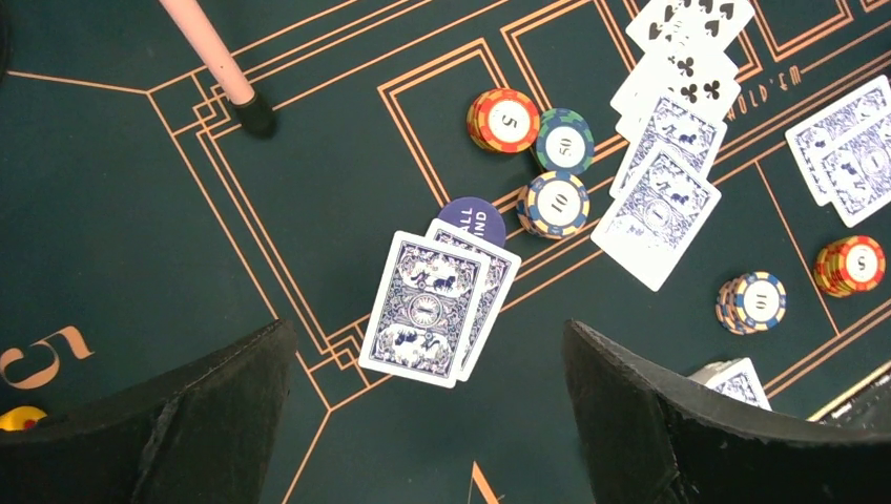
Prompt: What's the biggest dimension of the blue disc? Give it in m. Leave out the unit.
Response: 0.041

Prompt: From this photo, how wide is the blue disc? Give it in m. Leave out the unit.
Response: 0.022

